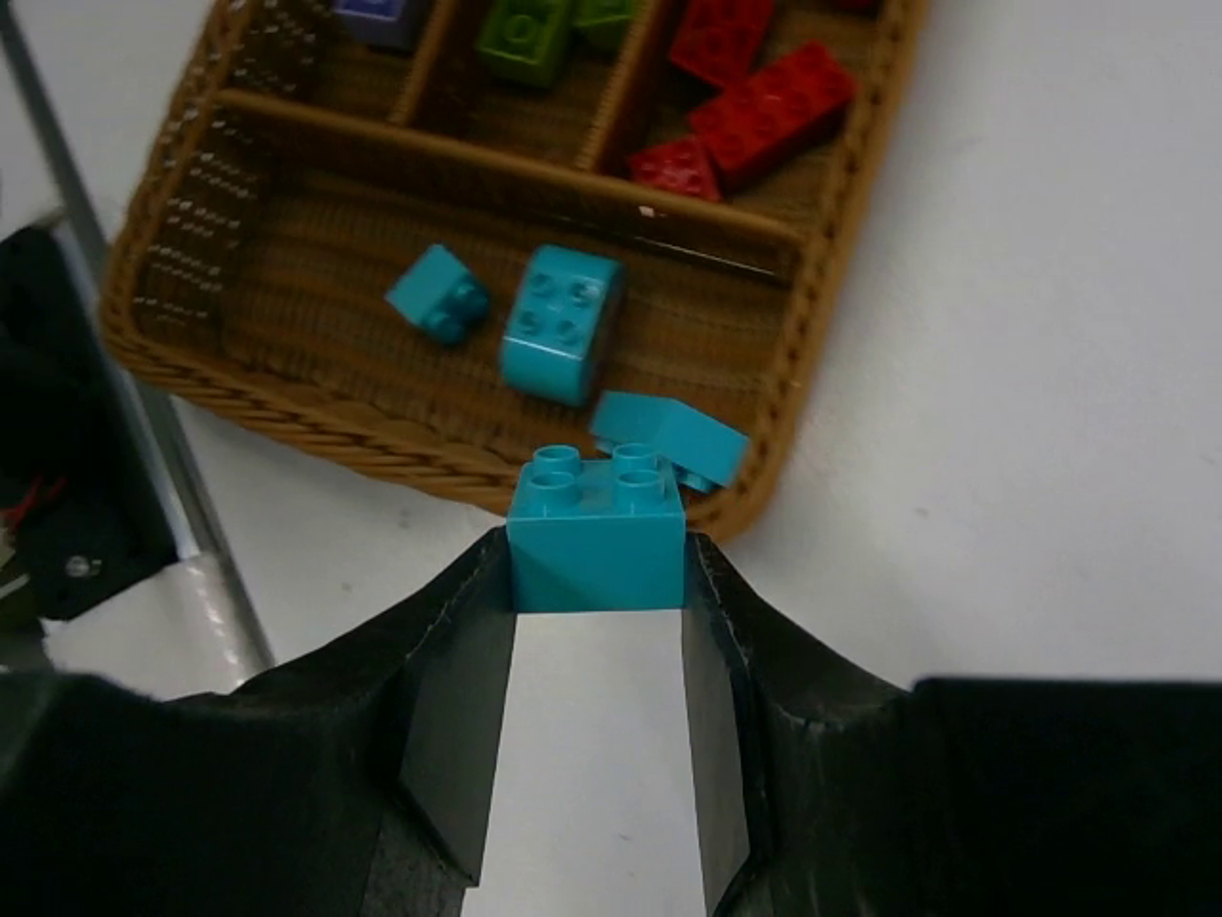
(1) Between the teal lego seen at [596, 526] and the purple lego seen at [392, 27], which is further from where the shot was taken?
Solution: the purple lego
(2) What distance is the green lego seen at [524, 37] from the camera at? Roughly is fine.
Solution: approximately 34 centimeters
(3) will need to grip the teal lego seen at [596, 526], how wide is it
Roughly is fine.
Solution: approximately 3 centimeters
